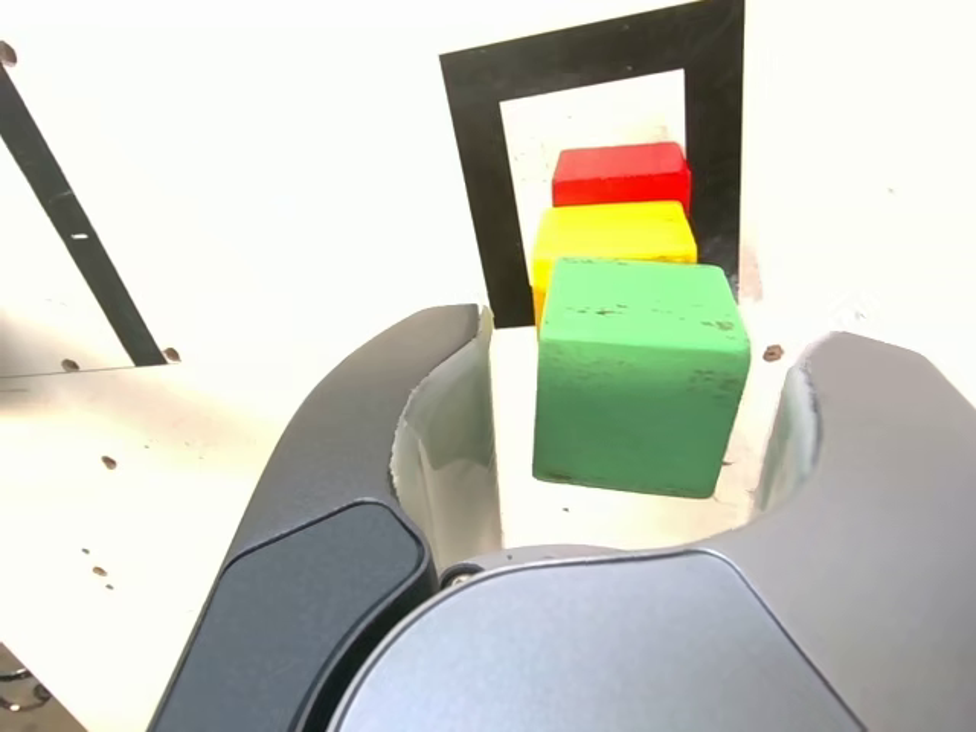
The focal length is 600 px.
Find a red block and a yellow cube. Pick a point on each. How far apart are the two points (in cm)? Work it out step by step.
Red block: pixel (629, 174), depth ≈ 17.3 cm
Yellow cube: pixel (651, 232), depth ≈ 15.7 cm
Offset in the image plane ≈ 2.1 cm
Depth offset = 17.3 − 15.7 = 1.6 cm
Distance = √(offset in the image plane² + depth offset²) = √(2.1² + 1.6²) = 2.6 cm
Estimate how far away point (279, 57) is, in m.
0.21
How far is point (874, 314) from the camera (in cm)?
21.4
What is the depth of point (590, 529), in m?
0.30
